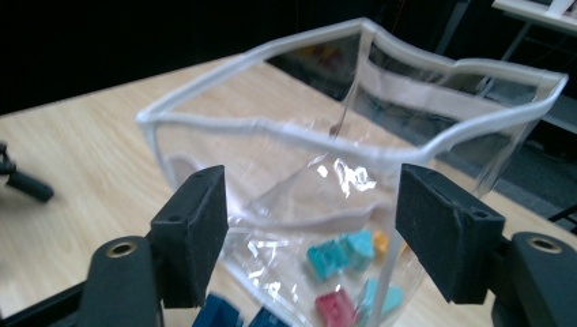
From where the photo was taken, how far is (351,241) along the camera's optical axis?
30.6 centimetres

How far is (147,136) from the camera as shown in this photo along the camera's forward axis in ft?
0.69

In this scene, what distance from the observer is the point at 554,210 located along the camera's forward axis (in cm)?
140.6

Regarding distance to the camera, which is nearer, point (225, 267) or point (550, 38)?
point (225, 267)

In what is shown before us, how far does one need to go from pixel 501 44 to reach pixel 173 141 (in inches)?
76.53

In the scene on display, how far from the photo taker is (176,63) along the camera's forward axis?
150.8 cm

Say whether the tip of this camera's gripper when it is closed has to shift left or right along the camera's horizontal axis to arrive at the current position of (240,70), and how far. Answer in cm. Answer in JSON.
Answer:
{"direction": "left", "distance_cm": 5.0}

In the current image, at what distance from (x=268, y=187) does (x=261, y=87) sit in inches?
10.40

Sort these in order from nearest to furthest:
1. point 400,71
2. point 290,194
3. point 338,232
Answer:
point 338,232, point 400,71, point 290,194

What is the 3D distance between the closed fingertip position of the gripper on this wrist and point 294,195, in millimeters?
270

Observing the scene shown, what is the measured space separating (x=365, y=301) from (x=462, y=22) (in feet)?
6.38

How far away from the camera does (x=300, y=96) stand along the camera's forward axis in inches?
22.58

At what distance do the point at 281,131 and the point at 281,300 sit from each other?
18.6cm

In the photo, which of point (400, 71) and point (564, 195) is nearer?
point (400, 71)

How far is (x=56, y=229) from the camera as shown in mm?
302

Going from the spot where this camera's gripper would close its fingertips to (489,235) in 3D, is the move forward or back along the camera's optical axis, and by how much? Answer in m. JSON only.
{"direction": "back", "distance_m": 0.050}

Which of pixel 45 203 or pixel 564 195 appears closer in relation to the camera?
pixel 45 203

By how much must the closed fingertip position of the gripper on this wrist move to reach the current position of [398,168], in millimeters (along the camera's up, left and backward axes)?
(5, -39, -16)

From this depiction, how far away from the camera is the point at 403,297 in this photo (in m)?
0.30

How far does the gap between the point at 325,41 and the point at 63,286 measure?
32.4 cm

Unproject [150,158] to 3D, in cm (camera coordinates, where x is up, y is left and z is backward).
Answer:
(0.6, 18.4, -39.4)

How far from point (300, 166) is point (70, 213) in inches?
10.89

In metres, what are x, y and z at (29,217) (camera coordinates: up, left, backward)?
(-0.056, 0.271, -0.308)

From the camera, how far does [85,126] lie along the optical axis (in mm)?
422

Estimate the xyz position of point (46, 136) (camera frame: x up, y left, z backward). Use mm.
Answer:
(36, 325, -395)

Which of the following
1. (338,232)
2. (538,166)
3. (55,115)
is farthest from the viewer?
(538,166)

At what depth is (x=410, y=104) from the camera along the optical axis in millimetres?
310
